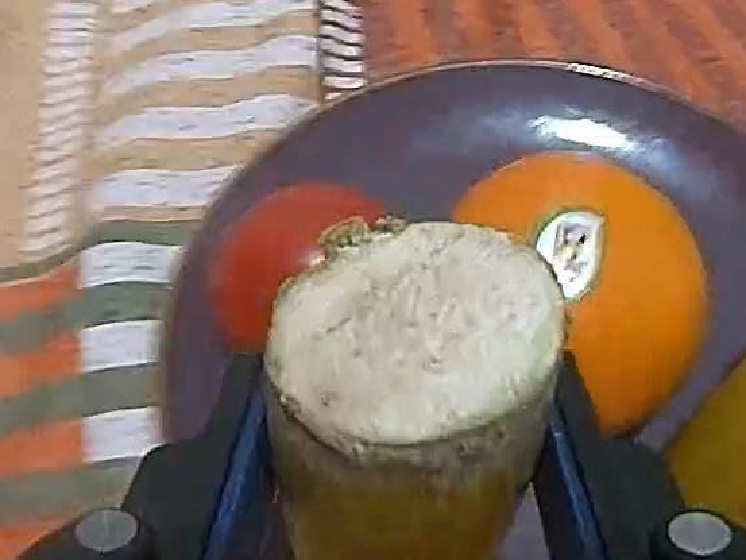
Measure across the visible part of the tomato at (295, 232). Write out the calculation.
True span ~ 4.4 cm
Edge pixels: (214, 320), (340, 185)
Span in the image = sqrt((340 - 214)**2 + (320 - 185)**2) = 185 px
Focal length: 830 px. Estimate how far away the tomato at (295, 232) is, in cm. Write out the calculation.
Depth = focal length * true span / span in the image = 830 * 4.4 / 185 = 19.7 cm
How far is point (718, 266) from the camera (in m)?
0.22
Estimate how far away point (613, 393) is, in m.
0.16
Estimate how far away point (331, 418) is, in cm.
7.9
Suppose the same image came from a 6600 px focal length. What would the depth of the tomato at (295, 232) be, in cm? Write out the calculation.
Depth = focal length * true span / span in the image = 6600 * 4.4 / 185 = 157.0 cm
